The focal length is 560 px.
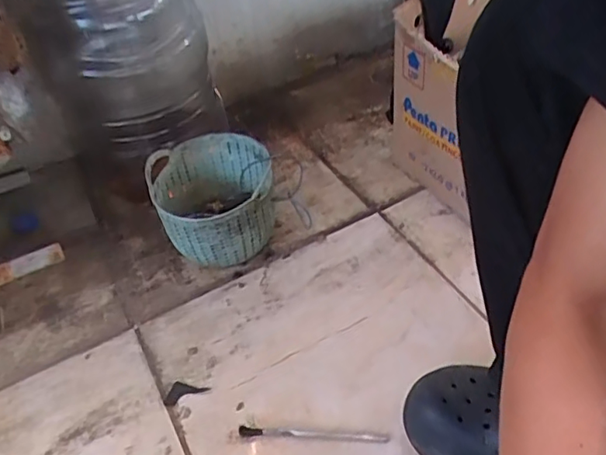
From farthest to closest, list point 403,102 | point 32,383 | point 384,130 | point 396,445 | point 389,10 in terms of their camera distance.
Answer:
point 389,10 → point 384,130 → point 403,102 → point 32,383 → point 396,445

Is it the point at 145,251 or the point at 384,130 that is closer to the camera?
the point at 145,251

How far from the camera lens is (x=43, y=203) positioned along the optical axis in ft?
3.010

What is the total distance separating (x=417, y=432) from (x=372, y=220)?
1.223 feet

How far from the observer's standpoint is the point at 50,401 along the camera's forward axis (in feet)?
2.274

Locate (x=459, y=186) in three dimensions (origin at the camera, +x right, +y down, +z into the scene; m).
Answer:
(0.223, -0.058, 0.794)

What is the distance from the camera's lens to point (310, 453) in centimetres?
62.1

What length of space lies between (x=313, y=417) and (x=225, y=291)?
0.228 metres

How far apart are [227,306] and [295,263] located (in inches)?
4.60

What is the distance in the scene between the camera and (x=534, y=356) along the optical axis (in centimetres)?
33.0

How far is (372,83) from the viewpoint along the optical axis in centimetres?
110.5

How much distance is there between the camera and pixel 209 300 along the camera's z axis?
2.578ft

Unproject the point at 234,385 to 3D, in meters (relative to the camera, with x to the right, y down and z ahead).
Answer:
(-0.084, 0.195, 0.689)

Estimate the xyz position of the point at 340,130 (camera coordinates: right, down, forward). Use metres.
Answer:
(0.069, -0.181, 1.041)

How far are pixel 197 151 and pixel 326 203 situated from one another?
0.218 metres

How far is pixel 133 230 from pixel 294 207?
270 mm

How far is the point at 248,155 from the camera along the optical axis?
0.847 metres

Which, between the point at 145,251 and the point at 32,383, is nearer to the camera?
the point at 32,383

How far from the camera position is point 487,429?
0.553m

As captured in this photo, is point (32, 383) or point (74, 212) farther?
point (74, 212)

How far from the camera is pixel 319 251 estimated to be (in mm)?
833

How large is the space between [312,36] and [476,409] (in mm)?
812

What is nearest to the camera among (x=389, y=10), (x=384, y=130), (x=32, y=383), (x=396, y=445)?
(x=396, y=445)
